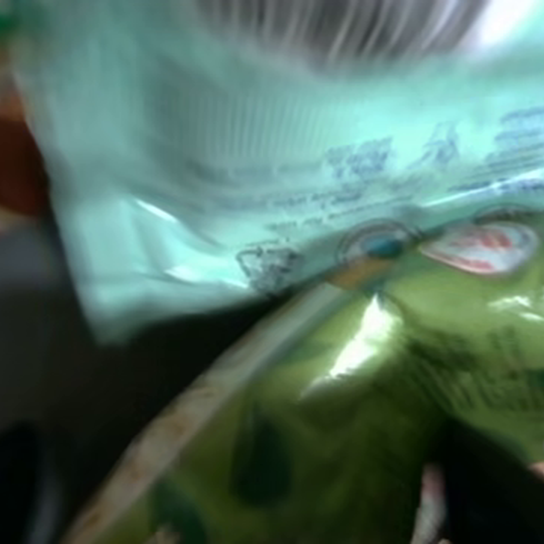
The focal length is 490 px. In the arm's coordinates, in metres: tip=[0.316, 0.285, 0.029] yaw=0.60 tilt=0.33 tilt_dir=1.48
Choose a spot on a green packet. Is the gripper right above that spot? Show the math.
Green packet: pixel (508, 333)
Spot straight below the gripper: (225, 447)
Error right in the picture ~ 0.037 m
Error up in the picture ~ 0.029 m
Picture right, in the arm's axes = (cos(yaw), sin(yaw)) = (cos(0.60), sin(0.60)) = (0.825, 0.565)
Picture up, in the arm's axes = (-sin(yaw), cos(yaw)) = (-0.565, 0.825)
Move = error right * picture right + error up * picture up = 0.037 * (0.825, 0.565) + 0.029 * (-0.565, 0.825) = (0.014, 0.045) m
Target = tip + move = (0.316, 0.285) + (0.014, 0.045) = (0.330, 0.330) m
Length of the move = sqrt(0.014**2 + 0.045**2) = 0.047 m
Lined up (within 0.02 m)? 0.047 >= 0.02, so no
